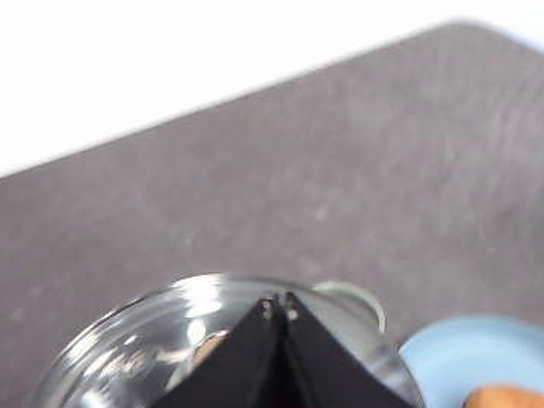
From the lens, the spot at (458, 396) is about 59.3 cm away.
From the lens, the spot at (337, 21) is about 104.9 cm away.
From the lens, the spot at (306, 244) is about 75.2 cm away.
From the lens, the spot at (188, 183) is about 83.2 cm away.
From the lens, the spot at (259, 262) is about 72.9 cm away.
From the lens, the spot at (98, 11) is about 80.9 cm away.
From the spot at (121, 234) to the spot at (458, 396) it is 38.7 cm.
